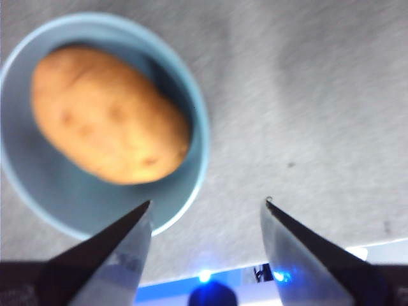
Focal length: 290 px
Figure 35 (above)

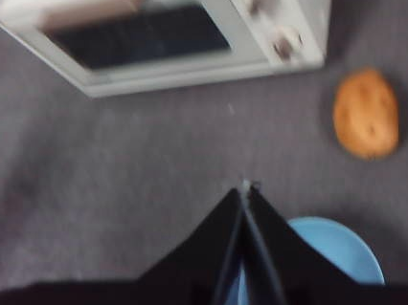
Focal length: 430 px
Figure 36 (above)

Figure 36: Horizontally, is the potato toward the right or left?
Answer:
right
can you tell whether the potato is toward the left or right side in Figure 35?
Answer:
left
